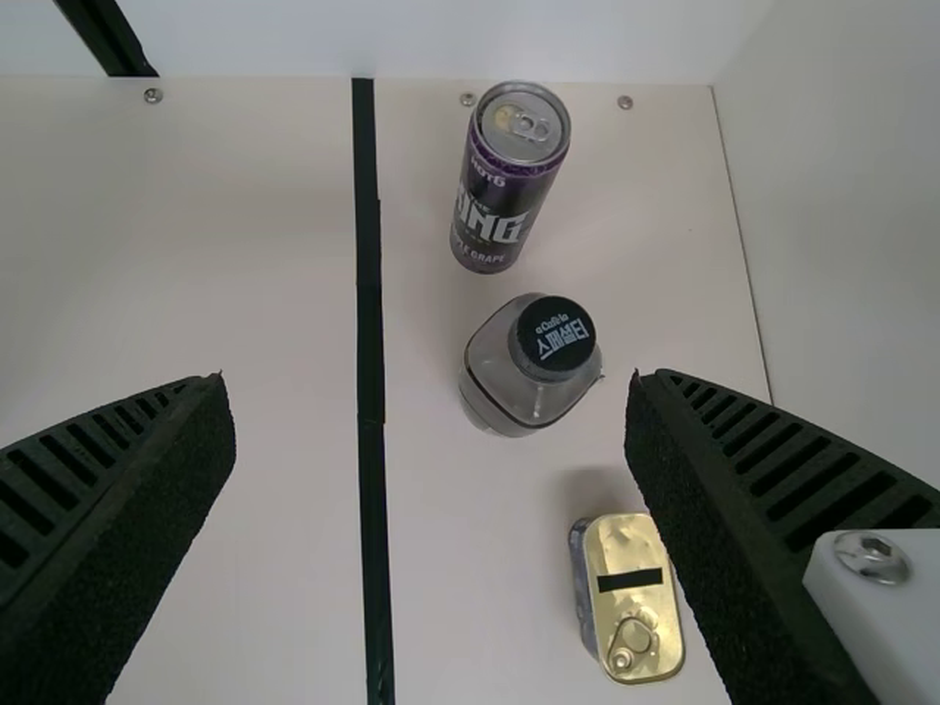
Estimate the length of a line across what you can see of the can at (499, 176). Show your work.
True size ≈ 5.2 cm
Edge pixels: (462, 170), (549, 185)
Apparent size = √((549 - 462)² + (185 - 170)²) = 88 px
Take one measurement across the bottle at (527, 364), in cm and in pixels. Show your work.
True size ≈ 6.5 cm
Edge pixels: (485, 322), (571, 408)
Apparent size = √((571 - 485)² + (408 - 322)²) = 122 px
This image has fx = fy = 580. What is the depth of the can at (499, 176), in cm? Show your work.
Distance from the camera = focal length · true size / apparent size = 580 · 5.2 / 88 = 34.3 cm
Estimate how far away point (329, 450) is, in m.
0.41
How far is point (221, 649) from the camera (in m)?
0.37
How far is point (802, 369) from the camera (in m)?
0.42
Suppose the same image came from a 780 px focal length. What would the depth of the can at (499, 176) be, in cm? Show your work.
Distance from the camera = focal length · true size / apparent size = 780 · 5.2 / 88 = 46.1 cm
